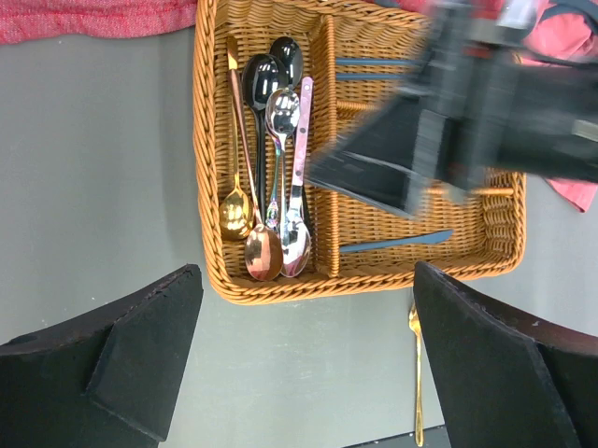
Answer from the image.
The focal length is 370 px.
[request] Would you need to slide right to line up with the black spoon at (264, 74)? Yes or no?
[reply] No.
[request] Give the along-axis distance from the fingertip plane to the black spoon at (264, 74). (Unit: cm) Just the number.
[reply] 25.7
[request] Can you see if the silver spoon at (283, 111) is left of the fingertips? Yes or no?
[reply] Yes.
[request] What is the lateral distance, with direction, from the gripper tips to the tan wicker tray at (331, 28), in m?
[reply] 0.023 right
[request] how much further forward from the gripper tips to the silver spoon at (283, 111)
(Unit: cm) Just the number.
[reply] 23.9
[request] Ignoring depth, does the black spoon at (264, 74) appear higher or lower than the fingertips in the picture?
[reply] Higher.
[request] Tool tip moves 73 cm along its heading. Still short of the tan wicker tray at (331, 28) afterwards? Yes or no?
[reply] No.
